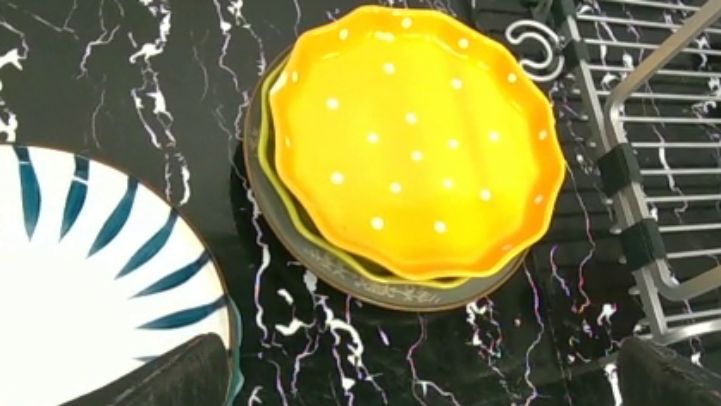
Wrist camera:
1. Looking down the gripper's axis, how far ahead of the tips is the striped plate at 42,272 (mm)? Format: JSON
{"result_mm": 133}
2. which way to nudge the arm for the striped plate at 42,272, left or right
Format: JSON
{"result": "left"}
